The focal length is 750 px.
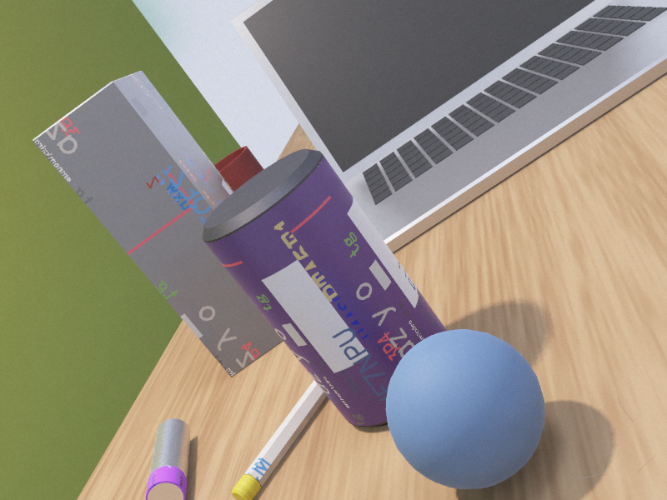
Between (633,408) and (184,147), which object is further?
(184,147)

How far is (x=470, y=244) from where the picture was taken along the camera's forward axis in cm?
45.8

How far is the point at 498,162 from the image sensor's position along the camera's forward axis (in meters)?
0.511

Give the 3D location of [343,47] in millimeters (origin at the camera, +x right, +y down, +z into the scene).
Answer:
(10, -190, 705)

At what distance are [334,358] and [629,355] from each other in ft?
0.398

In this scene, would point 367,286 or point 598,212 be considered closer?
point 367,286

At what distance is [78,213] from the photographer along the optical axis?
1.196 meters

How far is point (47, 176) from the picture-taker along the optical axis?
1.175 metres

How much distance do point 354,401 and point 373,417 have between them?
12 millimetres

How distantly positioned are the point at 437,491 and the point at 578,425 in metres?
0.060

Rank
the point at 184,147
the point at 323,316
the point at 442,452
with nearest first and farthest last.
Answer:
the point at 442,452, the point at 323,316, the point at 184,147

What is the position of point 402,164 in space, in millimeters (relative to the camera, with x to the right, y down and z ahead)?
(59, -74, 647)

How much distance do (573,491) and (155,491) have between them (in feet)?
0.767

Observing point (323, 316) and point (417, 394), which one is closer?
point (417, 394)

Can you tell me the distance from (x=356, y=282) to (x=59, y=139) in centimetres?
23.6

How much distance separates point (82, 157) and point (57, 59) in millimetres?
1005

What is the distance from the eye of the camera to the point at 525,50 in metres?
0.685

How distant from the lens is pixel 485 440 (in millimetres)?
245

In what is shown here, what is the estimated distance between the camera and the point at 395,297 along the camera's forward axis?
0.333 m

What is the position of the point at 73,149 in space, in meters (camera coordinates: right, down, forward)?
(-0.159, -0.062, 0.460)

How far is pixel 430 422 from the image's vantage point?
0.818 ft

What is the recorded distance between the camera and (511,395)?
9.81 inches

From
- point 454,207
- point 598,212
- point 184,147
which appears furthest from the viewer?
point 184,147
